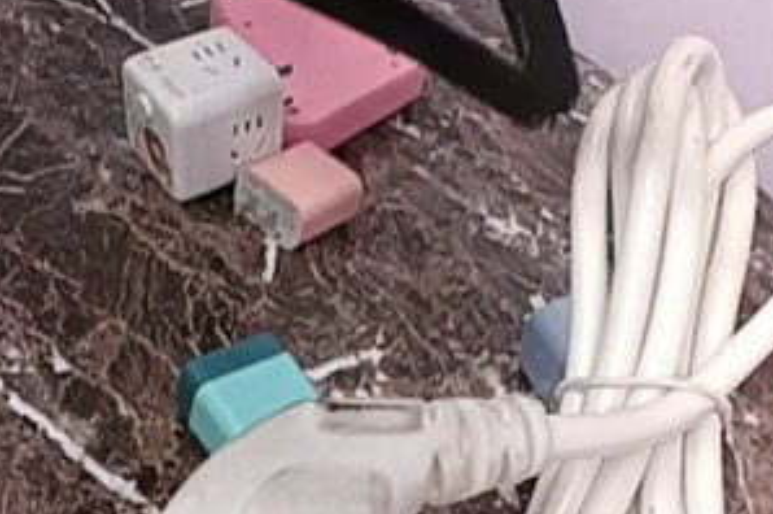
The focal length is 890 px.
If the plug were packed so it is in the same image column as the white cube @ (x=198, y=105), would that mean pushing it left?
yes
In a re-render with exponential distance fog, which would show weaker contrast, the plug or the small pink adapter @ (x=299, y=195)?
the small pink adapter
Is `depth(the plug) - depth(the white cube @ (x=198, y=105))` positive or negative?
negative
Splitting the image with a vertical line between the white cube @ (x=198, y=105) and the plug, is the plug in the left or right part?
right
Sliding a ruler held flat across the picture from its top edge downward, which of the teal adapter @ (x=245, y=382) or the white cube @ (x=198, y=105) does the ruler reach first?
the white cube
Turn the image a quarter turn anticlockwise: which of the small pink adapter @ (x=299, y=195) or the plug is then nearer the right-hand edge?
the plug
